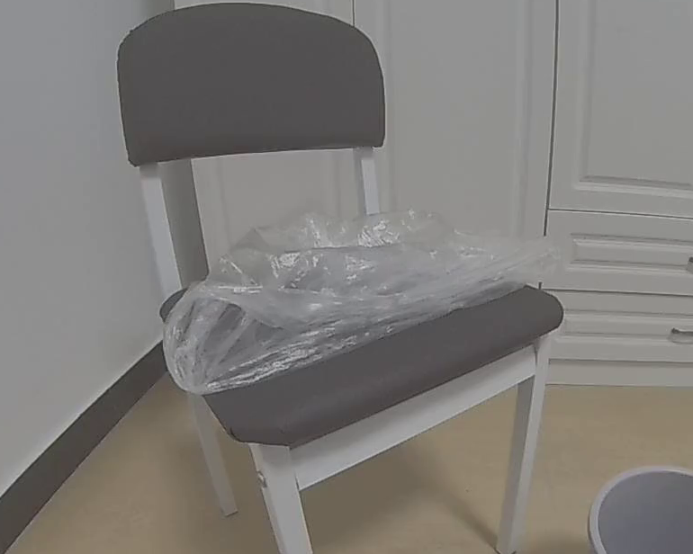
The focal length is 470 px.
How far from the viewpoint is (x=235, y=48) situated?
59.8 cm

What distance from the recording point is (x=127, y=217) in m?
1.176

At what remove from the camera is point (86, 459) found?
0.942 meters

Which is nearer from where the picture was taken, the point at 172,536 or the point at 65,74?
the point at 172,536

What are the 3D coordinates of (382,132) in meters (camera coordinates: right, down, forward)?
(0.053, -0.231, 0.738)

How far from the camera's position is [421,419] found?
1.386 ft

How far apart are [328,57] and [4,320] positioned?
2.428 ft

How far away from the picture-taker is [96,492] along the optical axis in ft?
2.749

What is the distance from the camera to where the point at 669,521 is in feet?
1.505

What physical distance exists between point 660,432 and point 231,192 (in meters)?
1.113

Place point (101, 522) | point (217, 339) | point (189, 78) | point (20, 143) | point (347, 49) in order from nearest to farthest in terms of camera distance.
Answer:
point (217, 339)
point (189, 78)
point (347, 49)
point (101, 522)
point (20, 143)

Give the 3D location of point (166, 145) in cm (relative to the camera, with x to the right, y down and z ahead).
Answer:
(-22.6, -16.9, 57.5)

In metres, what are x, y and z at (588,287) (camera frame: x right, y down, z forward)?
(0.541, 0.012, 0.967)

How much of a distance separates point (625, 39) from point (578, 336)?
0.664 meters

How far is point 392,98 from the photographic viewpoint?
937mm

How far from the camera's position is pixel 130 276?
1184 mm

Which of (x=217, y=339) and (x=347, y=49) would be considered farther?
(x=347, y=49)

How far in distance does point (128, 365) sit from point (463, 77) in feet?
3.397

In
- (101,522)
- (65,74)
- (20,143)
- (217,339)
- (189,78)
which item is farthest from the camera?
(65,74)

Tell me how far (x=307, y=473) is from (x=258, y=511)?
50.4cm

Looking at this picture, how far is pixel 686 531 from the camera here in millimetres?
444

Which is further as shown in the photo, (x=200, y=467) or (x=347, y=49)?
(x=200, y=467)

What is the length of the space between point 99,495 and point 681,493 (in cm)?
101.7
